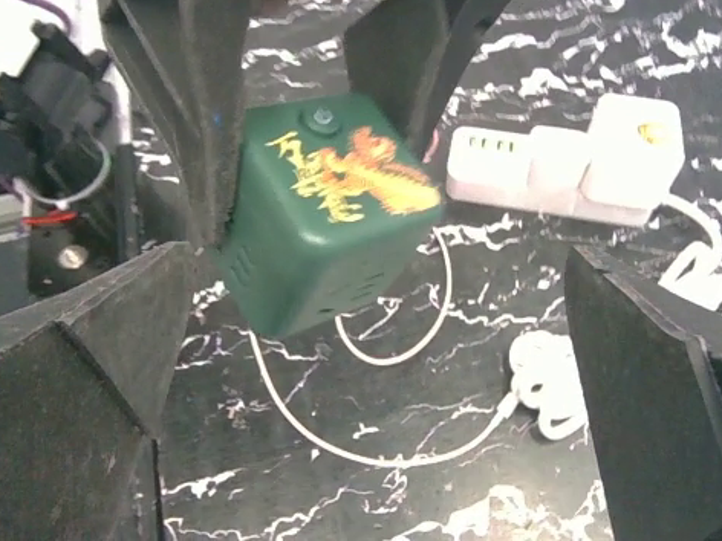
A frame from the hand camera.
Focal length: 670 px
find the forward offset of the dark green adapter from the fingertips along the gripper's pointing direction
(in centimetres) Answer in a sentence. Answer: The remaining forward travel before the fingers are even with the dark green adapter is 3.5 centimetres.
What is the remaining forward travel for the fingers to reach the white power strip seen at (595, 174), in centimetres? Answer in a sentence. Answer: Looking down the gripper's axis, the fingertips are behind the white power strip seen at (595, 174) by 21.6 centimetres.
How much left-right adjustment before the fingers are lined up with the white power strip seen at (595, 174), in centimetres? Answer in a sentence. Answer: The horizontal offset in the image from the tool tip to the white power strip seen at (595, 174) is 14.0 centimetres to the right.
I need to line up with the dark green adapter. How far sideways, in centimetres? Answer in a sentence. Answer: Relative to the jaws, the side-to-side position of the dark green adapter is 1.2 centimetres to the left.
